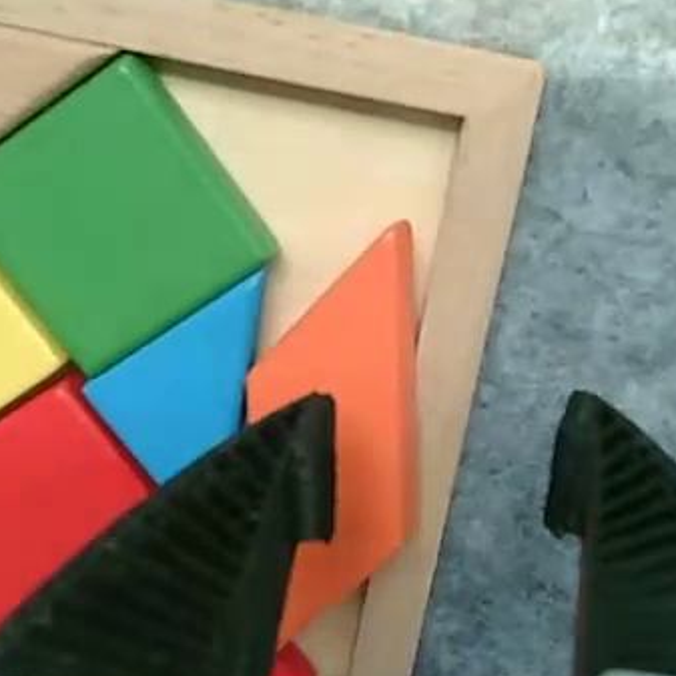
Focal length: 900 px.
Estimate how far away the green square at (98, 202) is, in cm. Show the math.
True span ≈ 3.5 cm
Opposite edges: (36, 115), (181, 317)
Span in the image = sqrt((181 - 36)^2 + (317 - 115)^2) = 249 px
Distance from the camera = focal length * true span / span in the image = 900 * 3.5 / 249 = 12.7 cm
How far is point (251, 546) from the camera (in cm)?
9.4
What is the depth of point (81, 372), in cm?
14.3
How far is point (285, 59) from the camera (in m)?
0.126
